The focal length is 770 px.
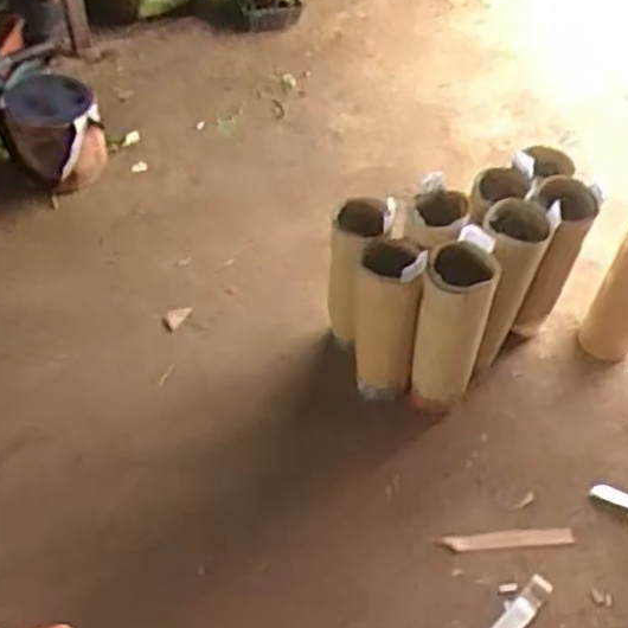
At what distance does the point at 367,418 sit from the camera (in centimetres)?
178.2

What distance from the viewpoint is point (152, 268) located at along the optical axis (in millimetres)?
2054

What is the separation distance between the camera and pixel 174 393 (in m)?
1.829

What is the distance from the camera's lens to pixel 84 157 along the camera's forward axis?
2236 mm

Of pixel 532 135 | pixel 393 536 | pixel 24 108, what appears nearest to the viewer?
pixel 393 536

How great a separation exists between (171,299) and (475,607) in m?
1.038

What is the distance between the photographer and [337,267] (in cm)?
164.7

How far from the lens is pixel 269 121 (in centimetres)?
246.5

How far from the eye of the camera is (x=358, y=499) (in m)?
1.691

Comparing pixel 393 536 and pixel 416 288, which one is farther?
pixel 393 536

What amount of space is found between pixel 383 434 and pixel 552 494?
1.287 ft

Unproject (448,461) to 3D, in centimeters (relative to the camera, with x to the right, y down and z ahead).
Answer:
(30.2, 33.1, 172.2)

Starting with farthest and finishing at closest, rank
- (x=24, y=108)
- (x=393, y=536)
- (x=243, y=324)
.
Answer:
(x=24, y=108), (x=243, y=324), (x=393, y=536)

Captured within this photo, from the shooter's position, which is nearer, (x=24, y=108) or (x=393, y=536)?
(x=393, y=536)

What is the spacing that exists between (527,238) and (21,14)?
194.3 cm

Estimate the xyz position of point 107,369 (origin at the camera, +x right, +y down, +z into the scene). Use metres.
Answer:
(-0.503, 0.134, 1.865)

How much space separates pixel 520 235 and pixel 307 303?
62.2 cm

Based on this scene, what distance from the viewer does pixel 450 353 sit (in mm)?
1618

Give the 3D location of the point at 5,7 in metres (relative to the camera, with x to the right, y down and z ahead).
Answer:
(-1.040, -1.032, 2.569)

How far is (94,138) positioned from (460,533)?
1492 mm

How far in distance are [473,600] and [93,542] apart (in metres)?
0.793

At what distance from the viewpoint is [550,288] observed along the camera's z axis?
5.788 ft

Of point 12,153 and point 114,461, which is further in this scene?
point 12,153
